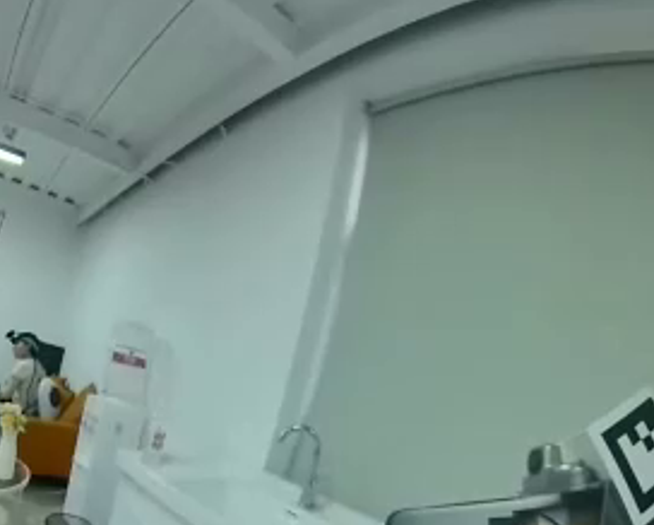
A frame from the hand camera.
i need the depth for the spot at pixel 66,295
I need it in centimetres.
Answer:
407.8 centimetres
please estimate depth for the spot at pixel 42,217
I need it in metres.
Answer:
3.987 metres
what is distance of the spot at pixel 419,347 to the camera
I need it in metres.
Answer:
1.336 metres
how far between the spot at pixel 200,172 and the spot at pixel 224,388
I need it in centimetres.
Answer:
168.2 centimetres
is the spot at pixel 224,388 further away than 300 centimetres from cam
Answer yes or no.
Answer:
no
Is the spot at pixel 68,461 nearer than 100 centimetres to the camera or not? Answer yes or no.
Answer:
no
